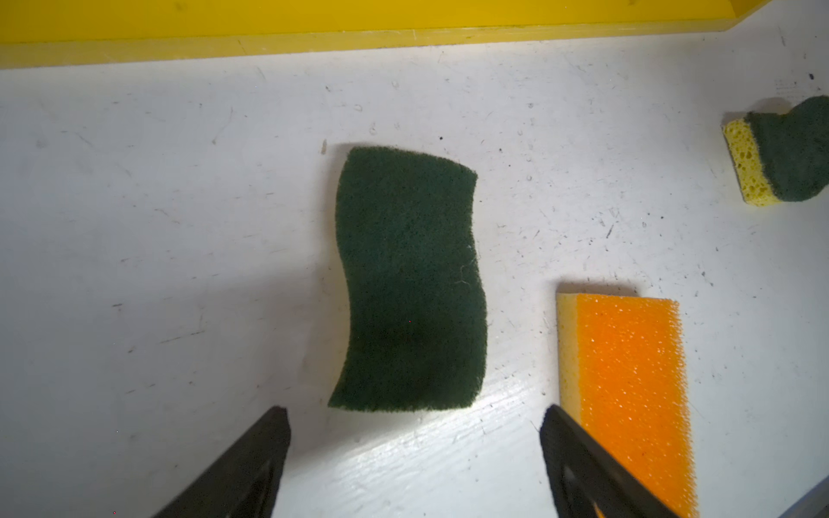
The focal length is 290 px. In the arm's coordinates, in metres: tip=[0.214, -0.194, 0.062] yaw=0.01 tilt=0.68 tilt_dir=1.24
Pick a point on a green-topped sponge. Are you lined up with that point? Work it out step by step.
Green-topped sponge: pixel (416, 358)
Going straight down, the gripper lands at: (390, 392)
Offset right in the picture ≈ 0.011 m
Offset up in the picture ≈ 0.012 m
Picture right, in the arm's axes = (cos(yaw), sin(yaw)) = (cos(0.01), sin(0.01)) = (1.000, 0.010)
Picture up, in the arm's axes = (-sin(yaw), cos(yaw)) = (-0.010, 1.000)
Move = offset right · picture right + offset up · picture up = 0.011 · (1.000, 0.010) + 0.012 · (-0.010, 1.000) = (0.011, 0.012) m
New position = tip + move = (0.214, -0.194) + (0.011, 0.012) = (0.225, -0.182) m
Distance to move = √(0.011² + 0.012²) = 0.016 m
Lined up (within 0.02 m)? 0.016 < 0.02, so yes
